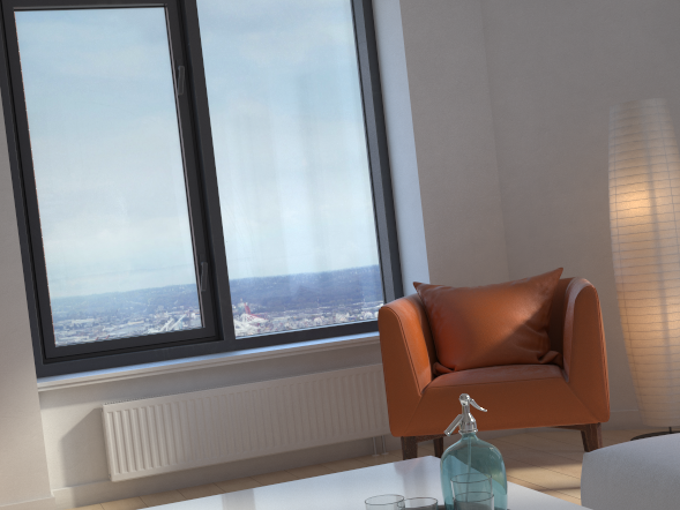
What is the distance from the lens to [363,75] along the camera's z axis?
5.56 meters

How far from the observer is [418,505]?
6.41 ft

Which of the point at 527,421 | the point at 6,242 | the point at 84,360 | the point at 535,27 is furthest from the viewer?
the point at 535,27

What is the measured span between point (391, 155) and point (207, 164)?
3.24ft

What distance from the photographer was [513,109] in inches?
208

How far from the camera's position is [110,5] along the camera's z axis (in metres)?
5.10

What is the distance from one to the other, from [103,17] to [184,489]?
2.35 m

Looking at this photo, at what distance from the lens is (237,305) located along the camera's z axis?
5.29 metres

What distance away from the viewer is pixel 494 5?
17.4 ft

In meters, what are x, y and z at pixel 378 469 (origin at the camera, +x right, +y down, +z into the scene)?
(0.10, 0.56, 2.66)

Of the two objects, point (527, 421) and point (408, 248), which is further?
point (408, 248)

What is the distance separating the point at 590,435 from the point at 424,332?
0.87 m

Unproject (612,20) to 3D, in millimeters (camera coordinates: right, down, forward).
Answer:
(1319, -1136, 5053)

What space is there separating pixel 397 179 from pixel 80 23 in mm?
1778

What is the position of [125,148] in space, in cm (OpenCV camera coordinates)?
(-107, -53, 513)

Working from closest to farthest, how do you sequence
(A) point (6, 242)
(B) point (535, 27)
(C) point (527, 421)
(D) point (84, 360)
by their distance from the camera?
1. (C) point (527, 421)
2. (A) point (6, 242)
3. (D) point (84, 360)
4. (B) point (535, 27)

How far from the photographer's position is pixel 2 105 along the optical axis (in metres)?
4.82

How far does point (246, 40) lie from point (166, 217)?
1.02 m

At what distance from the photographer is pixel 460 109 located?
526cm

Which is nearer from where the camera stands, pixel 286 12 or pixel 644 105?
pixel 644 105

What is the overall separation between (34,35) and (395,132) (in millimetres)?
1862

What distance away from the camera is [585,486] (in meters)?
2.75

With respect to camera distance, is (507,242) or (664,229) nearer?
(664,229)
